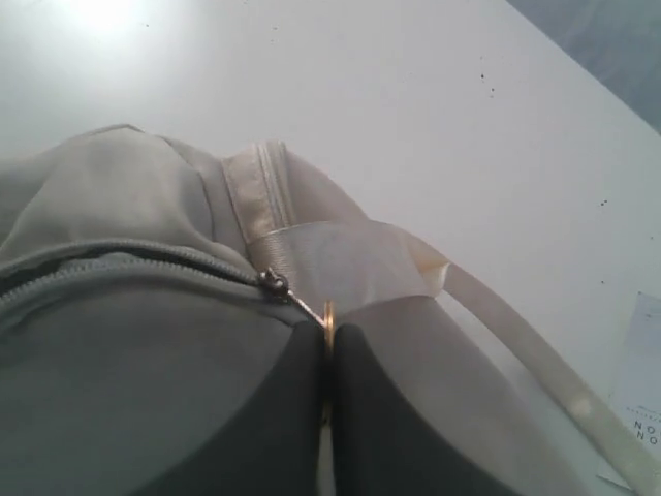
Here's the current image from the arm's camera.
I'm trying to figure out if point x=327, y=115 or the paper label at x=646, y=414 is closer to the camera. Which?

Pretty sure it's the paper label at x=646, y=414.

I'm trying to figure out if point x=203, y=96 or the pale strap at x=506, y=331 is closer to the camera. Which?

Pretty sure it's the pale strap at x=506, y=331.

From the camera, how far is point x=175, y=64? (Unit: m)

It's roughly 0.454 metres from the lens.

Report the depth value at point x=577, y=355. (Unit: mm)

I'd say 305 millimetres.

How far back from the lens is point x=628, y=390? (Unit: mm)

It's roughly 293 millimetres from the lens.

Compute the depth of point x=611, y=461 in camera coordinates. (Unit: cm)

Approximately 27.5 centimetres.

